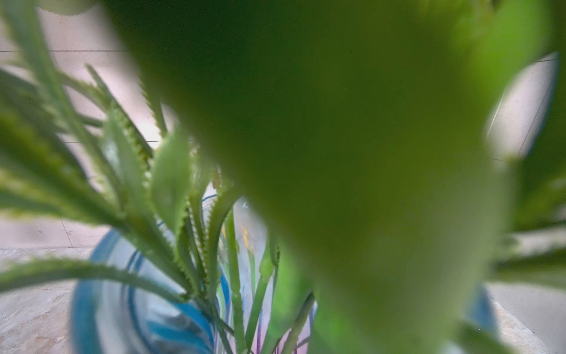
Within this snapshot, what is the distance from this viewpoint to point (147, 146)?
7.2cm

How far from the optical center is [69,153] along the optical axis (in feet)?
0.21

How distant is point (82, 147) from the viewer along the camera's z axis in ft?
0.22

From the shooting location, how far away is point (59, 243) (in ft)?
1.24

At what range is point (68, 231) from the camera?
37.6cm
